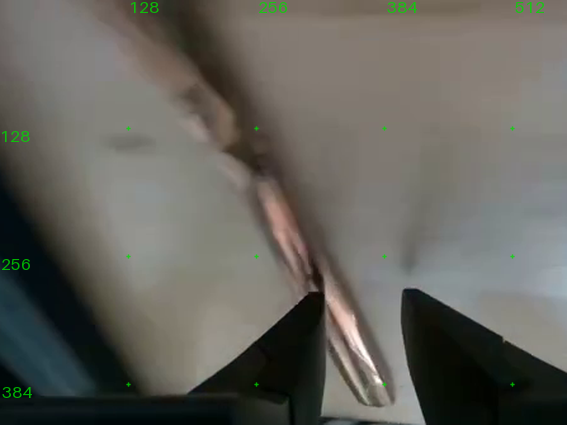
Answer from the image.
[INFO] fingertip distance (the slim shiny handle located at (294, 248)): 0.02 m
